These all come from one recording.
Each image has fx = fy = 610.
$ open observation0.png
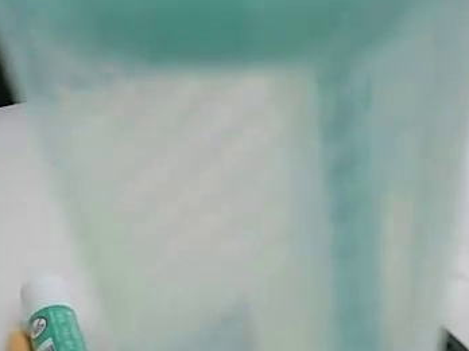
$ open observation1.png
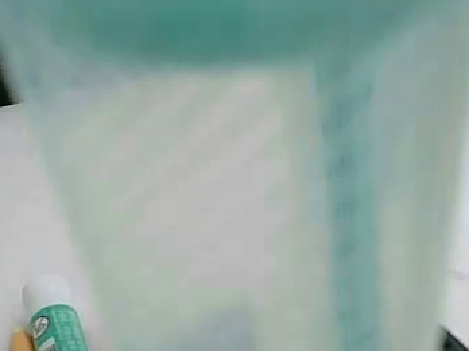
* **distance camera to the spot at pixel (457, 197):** 303 millimetres
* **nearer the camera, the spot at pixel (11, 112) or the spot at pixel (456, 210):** The spot at pixel (456, 210)
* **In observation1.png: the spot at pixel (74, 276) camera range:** 284 millimetres
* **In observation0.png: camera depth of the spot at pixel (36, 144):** 382 millimetres
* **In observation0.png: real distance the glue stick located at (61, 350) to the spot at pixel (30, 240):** 98 millimetres
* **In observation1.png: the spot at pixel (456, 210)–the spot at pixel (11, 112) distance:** 290 millimetres
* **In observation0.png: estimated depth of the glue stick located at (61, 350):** 224 millimetres
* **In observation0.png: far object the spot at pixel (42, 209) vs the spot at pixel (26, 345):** The spot at pixel (42, 209)
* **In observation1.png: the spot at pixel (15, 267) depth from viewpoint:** 292 millimetres
